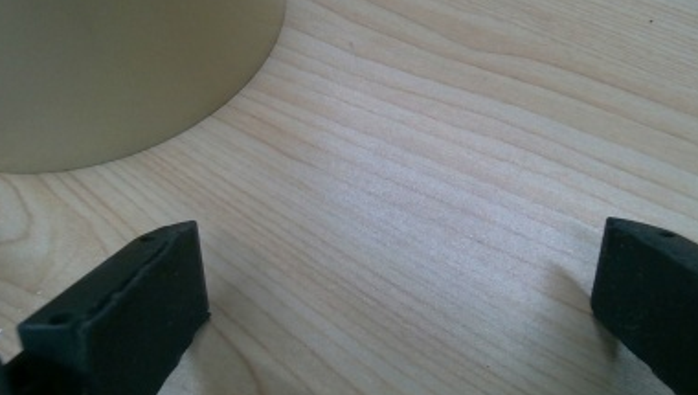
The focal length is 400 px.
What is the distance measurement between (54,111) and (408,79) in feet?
0.315

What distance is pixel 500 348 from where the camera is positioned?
90 millimetres

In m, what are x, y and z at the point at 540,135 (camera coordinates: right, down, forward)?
(0.057, -0.019, 0.117)

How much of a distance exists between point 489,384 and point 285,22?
0.129 meters

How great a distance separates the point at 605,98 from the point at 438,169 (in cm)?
6.1

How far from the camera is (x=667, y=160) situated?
111 mm

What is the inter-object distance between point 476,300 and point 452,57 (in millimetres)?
80

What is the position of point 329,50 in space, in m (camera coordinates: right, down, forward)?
(-0.006, -0.049, 0.135)

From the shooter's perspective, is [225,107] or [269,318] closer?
[269,318]

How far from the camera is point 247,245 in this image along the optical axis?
0.104m

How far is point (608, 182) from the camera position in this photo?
0.108m

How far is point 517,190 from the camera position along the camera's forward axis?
10.8 centimetres

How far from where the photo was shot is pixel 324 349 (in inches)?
3.59

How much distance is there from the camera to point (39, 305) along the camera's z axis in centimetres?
9.8

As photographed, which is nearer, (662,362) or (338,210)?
(662,362)

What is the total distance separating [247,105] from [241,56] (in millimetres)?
15

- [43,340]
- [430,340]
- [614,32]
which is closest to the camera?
[43,340]

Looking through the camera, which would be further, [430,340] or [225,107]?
[225,107]

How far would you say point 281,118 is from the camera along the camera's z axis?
12.2cm

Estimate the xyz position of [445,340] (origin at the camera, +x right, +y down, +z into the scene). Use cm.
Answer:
(2.2, 3.3, 9.1)

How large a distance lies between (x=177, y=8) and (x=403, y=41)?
0.072m

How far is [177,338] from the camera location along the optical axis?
0.240ft

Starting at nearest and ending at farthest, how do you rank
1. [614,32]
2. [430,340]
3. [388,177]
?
1. [430,340]
2. [388,177]
3. [614,32]
